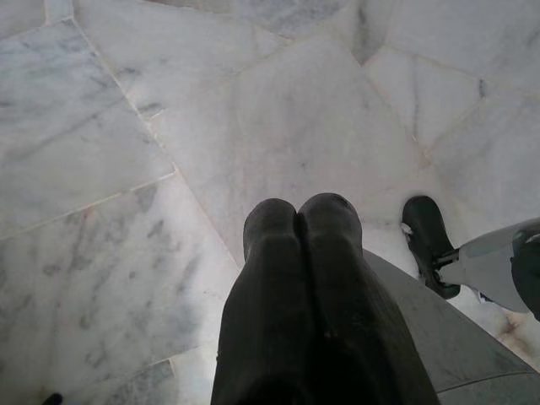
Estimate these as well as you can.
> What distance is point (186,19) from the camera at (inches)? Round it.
24
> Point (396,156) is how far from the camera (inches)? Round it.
25
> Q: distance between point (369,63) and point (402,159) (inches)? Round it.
7
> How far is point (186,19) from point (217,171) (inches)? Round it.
11
